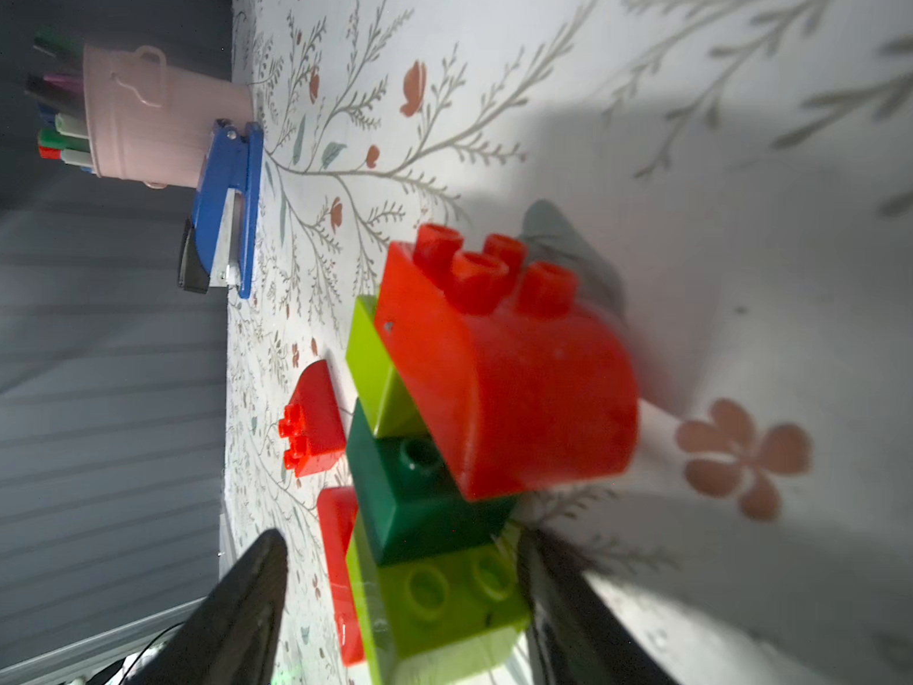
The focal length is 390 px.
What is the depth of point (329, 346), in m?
0.211
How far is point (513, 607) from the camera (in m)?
0.081
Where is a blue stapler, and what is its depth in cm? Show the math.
Pixel: (217, 245)
Edges: (214, 283), (230, 122)
Size in pixels = √((230 − 214)² + (283 − 122)²) = 162 px
Actual size ≈ 13.3 cm
Depth = focal length × actual size / size in pixels = 390 × 13.3 / 162 = 32.0 cm
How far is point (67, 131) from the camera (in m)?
0.294
